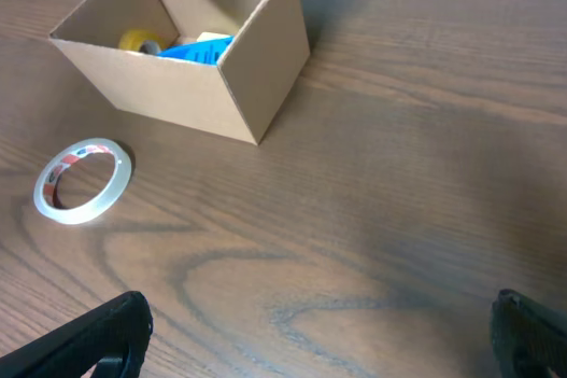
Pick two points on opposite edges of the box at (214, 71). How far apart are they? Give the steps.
Real size ≈ 21.7 cm
Edges: (81, 71), (299, 71)
Apparent size = 299 - 81 = 218 px
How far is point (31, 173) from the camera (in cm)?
36.9
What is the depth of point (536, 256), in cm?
25.2
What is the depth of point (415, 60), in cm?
36.5
